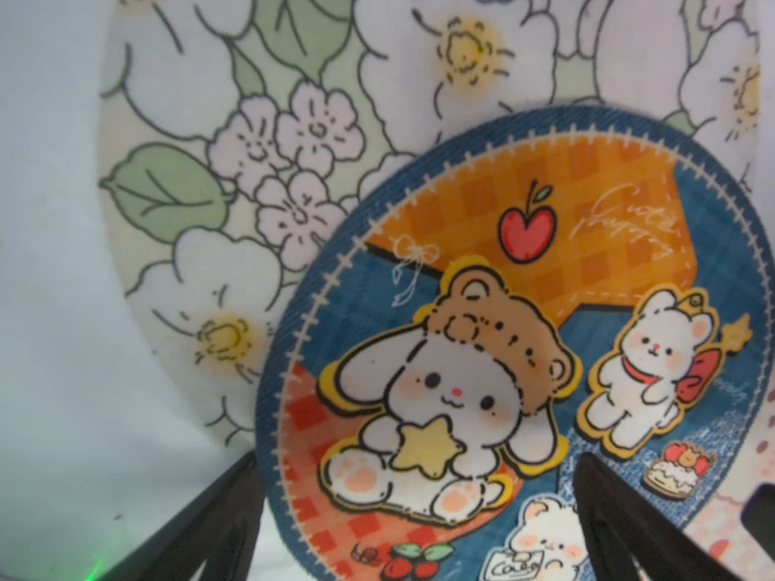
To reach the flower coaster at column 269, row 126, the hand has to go left.
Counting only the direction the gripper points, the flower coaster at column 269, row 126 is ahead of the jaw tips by 15 millimetres.
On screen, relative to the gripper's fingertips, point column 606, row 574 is lower.
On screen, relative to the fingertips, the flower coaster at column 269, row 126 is higher.
